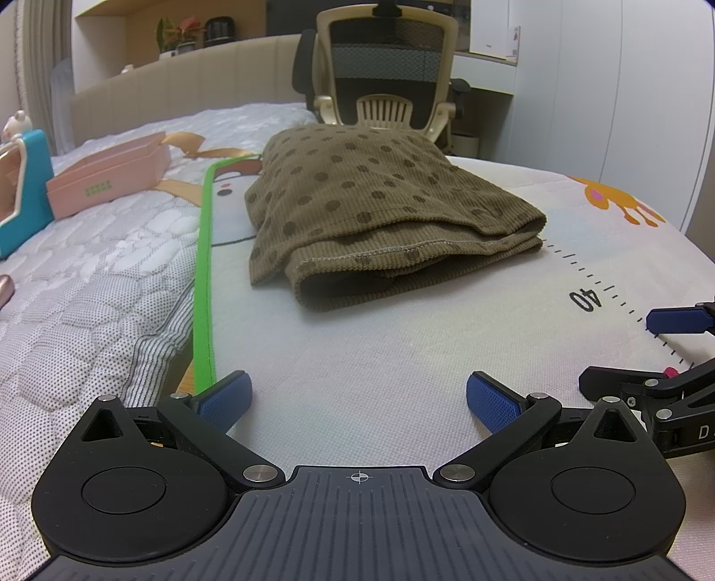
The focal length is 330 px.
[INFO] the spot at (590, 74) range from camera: 0.698 m
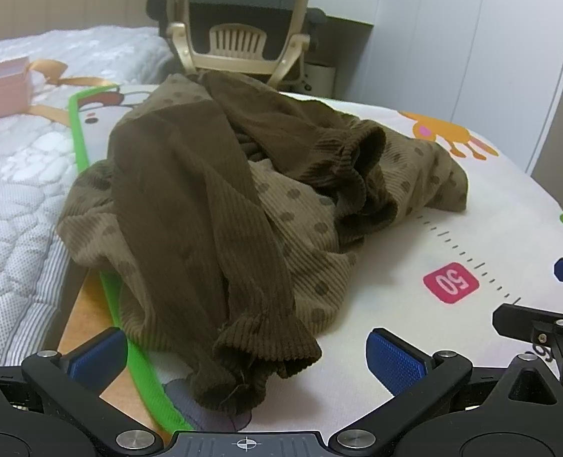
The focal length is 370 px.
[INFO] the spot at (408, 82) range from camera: 1.325 m
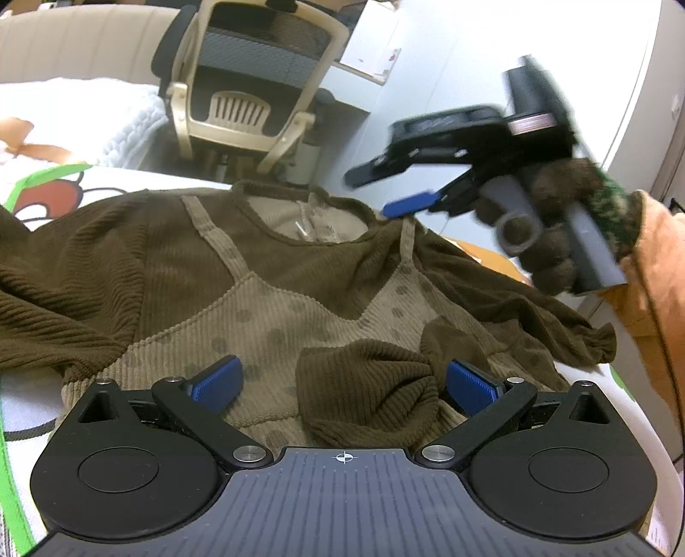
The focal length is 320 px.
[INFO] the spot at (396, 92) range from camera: 1.240 m
